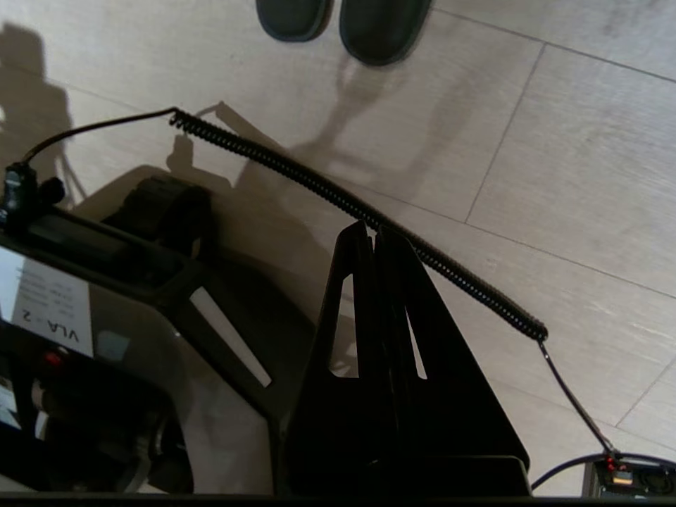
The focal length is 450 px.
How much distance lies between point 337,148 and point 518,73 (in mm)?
201

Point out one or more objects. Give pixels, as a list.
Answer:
- coiled cable [356,203]

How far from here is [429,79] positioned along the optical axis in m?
0.464

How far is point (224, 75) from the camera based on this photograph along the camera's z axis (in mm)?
522

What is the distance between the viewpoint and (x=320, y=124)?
51.7cm

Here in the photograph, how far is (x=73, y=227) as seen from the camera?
438mm

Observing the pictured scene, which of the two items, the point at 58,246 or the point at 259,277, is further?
the point at 259,277

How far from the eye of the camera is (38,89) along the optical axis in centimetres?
59.7

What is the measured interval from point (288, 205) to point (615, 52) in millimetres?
374

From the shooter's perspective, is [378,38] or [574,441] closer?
[378,38]

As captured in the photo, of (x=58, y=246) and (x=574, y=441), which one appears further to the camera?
(x=574, y=441)

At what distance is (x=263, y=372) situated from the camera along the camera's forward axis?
43.5 centimetres

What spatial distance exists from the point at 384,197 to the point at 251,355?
0.767ft

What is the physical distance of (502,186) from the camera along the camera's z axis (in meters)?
0.492

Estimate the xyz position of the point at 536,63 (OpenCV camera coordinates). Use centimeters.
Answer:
(18.7, -17.9, 43.2)

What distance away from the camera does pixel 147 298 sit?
1.246 ft

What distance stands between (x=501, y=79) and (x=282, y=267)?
0.350 m

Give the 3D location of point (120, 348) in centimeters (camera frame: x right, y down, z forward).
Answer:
(-19.1, 8.4, 40.1)
